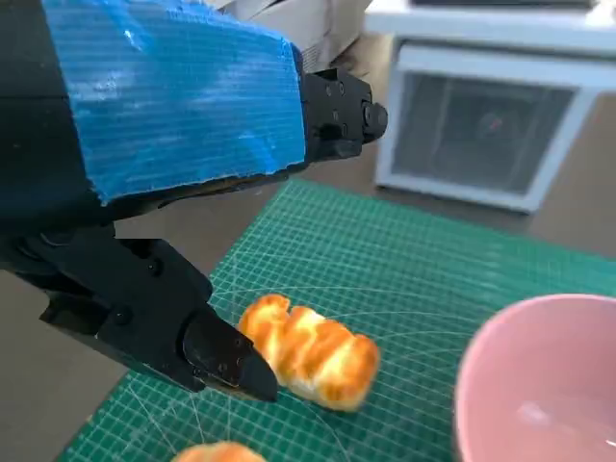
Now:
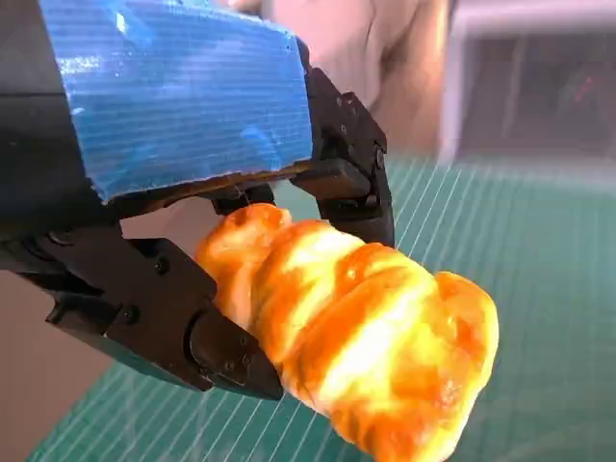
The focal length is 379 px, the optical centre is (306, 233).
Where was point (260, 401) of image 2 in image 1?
hidden
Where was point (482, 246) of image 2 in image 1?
[401, 270]
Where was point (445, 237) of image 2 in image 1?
[377, 261]
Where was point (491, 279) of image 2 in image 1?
[404, 292]
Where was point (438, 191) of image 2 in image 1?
[375, 226]
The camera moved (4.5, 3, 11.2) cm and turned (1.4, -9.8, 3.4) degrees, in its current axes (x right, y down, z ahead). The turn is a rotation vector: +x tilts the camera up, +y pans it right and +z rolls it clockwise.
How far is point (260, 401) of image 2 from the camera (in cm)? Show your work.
Match in image 1: hidden, so can't triangulate
Depth ~ 20.0 cm
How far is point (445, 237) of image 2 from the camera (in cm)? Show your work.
Match in image 1: (377, 261)
Lens distortion: small
With the camera's turn undone = (377, 261) rotated by (-1.4, 9.8, -3.4) degrees = (449, 265)
Disparity in y = 265 - 237 = 28 px
Pixels from centre = 265 - 233 = 32 px
Depth = (focal length * move down - pixels from centre * move ahead) / disparity = (379 * 3 - 32 * 11.2) / 28 = (1137 - 358.4) / 28 = 778.6 / 28 = 27.8 cm
